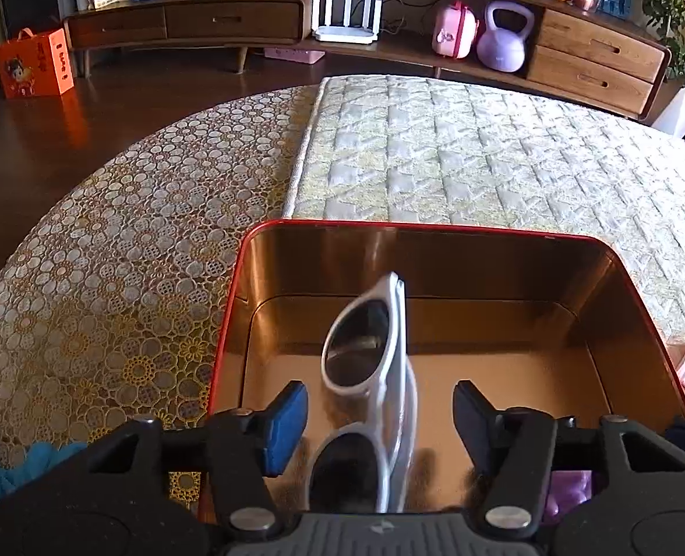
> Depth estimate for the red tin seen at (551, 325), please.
22.5 centimetres.
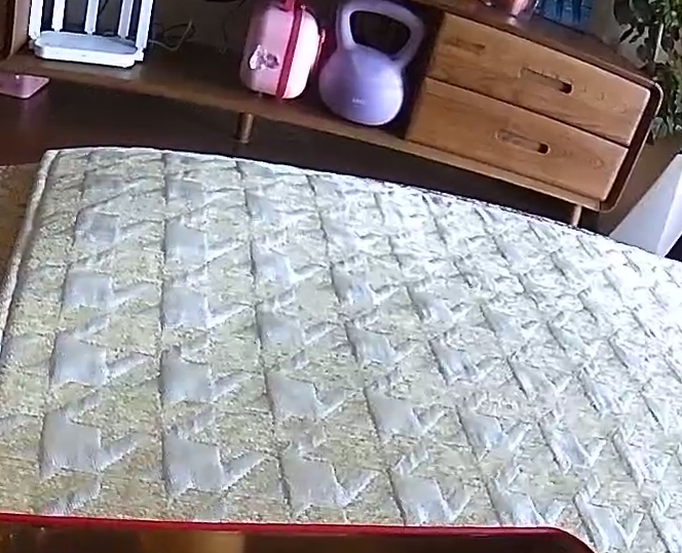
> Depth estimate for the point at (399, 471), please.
29.1 centimetres.
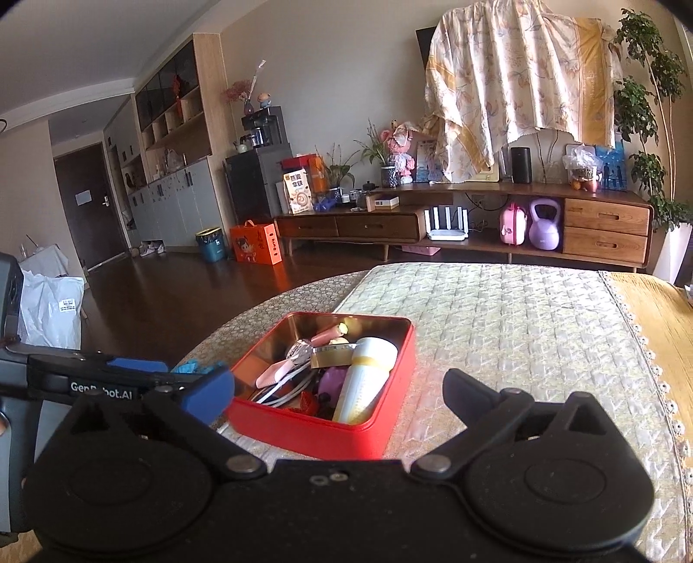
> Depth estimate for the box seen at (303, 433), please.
28.3 centimetres.
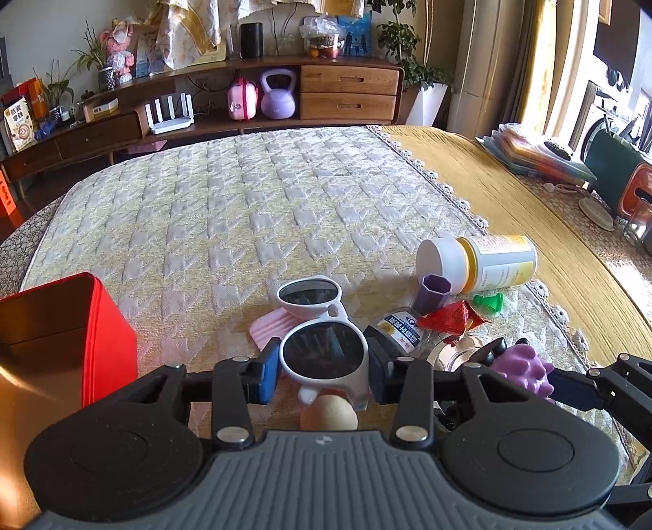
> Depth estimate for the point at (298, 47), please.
138.7 centimetres.
